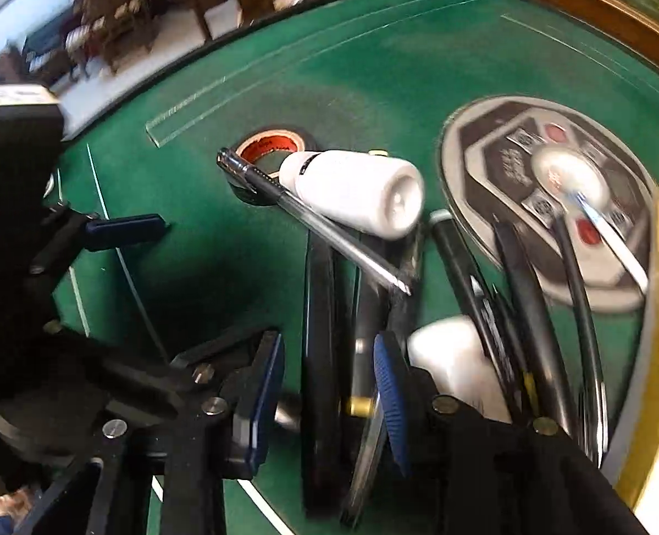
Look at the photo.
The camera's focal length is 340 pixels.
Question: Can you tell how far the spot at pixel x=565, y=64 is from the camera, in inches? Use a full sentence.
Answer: The spot at pixel x=565, y=64 sits 9.9 in from the camera.

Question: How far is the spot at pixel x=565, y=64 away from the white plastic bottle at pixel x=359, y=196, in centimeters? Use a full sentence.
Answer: A straight line from the spot at pixel x=565, y=64 to the white plastic bottle at pixel x=359, y=196 would be 33.2 cm long.

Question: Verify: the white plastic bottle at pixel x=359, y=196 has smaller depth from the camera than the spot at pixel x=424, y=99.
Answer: Yes

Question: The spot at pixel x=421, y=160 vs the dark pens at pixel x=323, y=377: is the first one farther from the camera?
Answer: Yes

